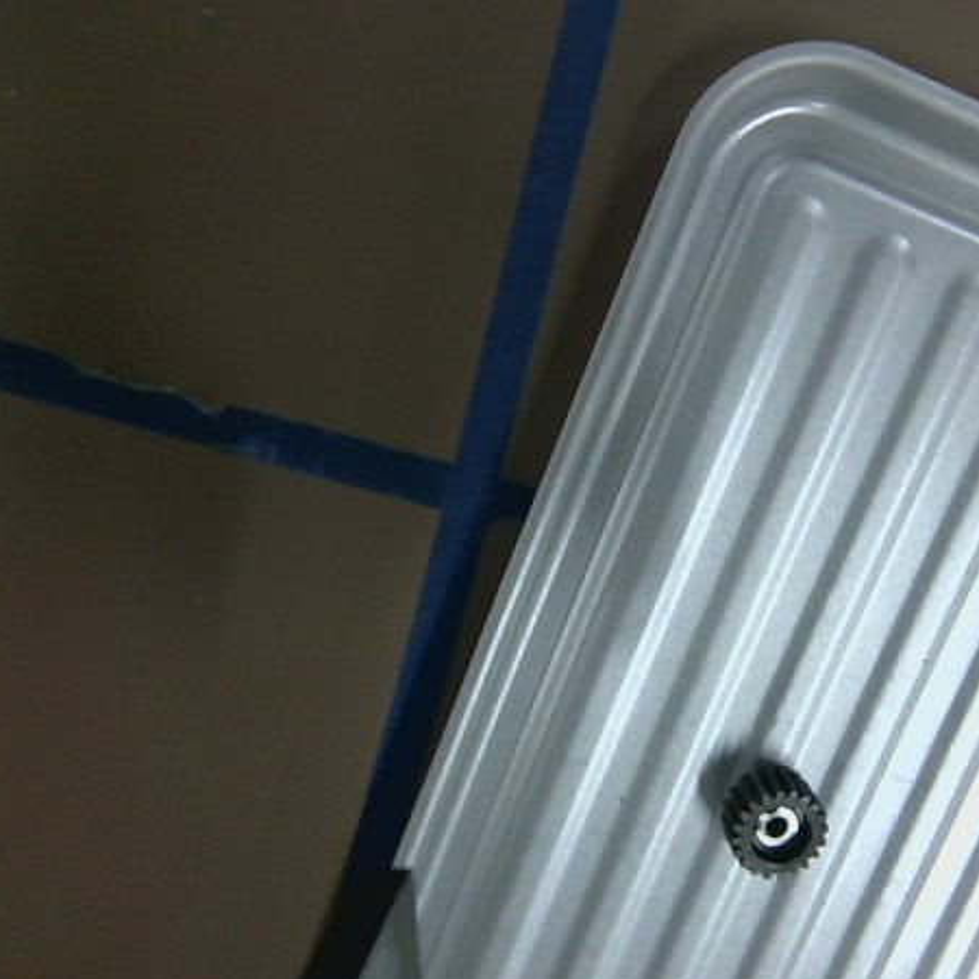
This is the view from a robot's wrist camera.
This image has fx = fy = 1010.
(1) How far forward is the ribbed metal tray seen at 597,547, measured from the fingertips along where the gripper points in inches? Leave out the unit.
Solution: 2.3
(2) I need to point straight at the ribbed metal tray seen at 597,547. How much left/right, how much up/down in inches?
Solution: left by 0.8, up by 1.8
